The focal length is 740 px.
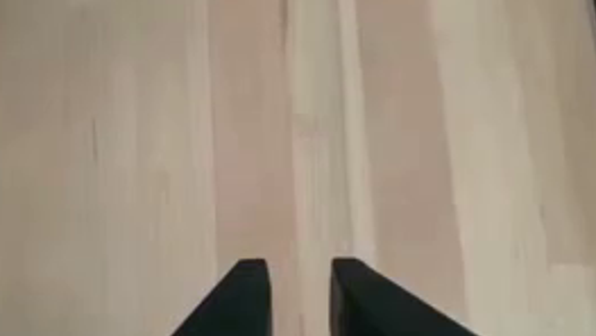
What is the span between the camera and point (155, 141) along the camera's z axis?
17.50 inches

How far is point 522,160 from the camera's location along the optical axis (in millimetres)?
440

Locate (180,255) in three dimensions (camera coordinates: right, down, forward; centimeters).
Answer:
(-6.9, 5.1, 42.4)

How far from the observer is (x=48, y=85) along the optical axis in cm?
45.5

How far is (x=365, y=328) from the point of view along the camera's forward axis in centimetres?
8.6

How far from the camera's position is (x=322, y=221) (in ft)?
1.413

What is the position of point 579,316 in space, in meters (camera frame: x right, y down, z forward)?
(0.150, 0.080, 0.414)

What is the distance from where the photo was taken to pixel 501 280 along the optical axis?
1.378ft

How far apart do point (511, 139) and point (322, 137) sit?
0.356 feet

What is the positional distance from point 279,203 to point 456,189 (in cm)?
10.2

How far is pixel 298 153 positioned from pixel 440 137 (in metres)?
0.084

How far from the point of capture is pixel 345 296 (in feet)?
0.311

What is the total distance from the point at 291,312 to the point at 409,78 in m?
0.157

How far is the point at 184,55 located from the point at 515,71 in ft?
0.659

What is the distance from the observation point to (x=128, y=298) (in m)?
0.417

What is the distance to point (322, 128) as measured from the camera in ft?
1.465

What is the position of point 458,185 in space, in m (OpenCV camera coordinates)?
(0.091, 0.010, 0.436)

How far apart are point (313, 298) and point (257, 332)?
1.124 ft
